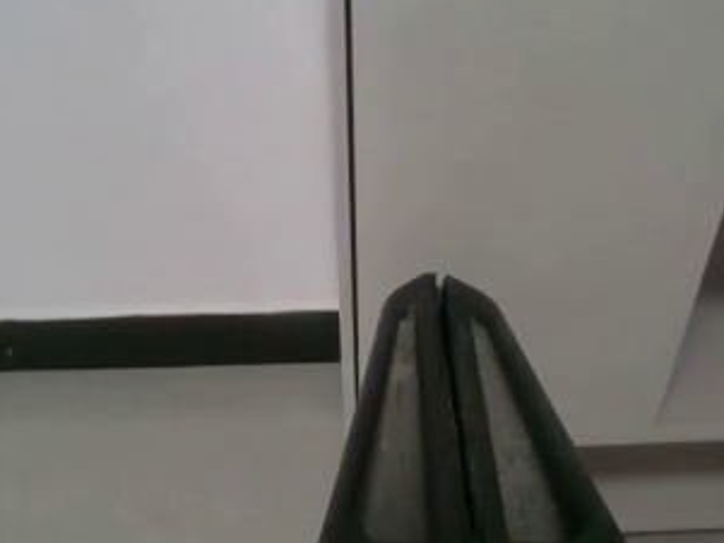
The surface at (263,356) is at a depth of 33.4 in.
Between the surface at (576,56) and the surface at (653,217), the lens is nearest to the surface at (576,56).
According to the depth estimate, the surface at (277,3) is 25.7 in from the camera.
